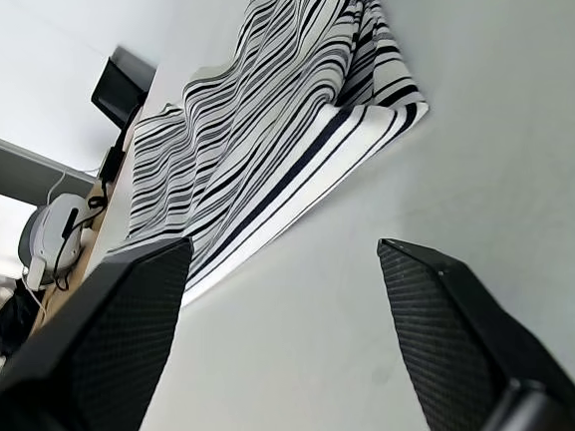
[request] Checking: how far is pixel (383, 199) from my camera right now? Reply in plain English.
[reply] Looks like 0.129 metres.
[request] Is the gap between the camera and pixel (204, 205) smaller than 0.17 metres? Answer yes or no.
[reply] no
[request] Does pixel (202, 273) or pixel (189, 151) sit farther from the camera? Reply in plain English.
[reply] Pixel (189, 151), I'd say.
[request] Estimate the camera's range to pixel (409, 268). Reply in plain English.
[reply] 0.078 metres, roughly.
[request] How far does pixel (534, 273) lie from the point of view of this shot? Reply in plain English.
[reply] 0.085 metres or so.
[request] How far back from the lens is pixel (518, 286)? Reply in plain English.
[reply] The camera is 0.086 metres from pixel (518, 286).
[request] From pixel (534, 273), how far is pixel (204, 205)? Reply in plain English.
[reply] approx 0.201 metres
